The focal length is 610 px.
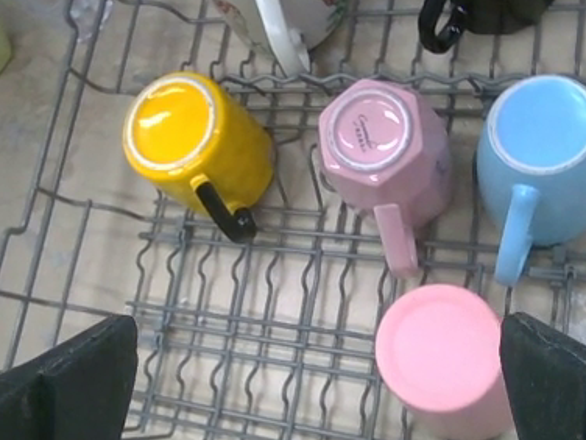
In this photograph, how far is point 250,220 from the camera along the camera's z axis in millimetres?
473

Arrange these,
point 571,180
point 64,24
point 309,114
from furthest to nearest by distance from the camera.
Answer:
point 64,24
point 309,114
point 571,180

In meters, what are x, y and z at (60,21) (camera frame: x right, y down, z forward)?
(-0.233, -0.198, 0.635)

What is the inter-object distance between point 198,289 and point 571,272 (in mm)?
278

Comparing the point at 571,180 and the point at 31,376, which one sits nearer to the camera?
the point at 31,376

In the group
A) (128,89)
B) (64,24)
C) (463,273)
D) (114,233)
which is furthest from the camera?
(64,24)

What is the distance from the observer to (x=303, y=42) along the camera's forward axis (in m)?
0.481

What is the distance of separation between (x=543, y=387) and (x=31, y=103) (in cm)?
60.5

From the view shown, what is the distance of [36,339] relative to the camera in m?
0.541

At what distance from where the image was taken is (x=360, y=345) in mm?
435

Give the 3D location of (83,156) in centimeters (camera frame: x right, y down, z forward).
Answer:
(-19.2, -5.7, 57.7)

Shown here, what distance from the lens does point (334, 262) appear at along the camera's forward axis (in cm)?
45.9

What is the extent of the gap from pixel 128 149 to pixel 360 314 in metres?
0.202

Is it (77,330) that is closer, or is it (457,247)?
(457,247)

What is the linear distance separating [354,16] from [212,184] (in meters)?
0.194

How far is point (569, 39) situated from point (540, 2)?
0.036 meters

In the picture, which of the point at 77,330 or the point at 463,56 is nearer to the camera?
the point at 463,56

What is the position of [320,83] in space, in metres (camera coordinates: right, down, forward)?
(0.020, -0.095, 0.438)

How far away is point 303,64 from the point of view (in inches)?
17.40

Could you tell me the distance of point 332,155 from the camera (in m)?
0.351

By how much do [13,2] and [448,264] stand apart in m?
0.537

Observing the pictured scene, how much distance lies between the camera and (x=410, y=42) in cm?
48.7

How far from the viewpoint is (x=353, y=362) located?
433mm
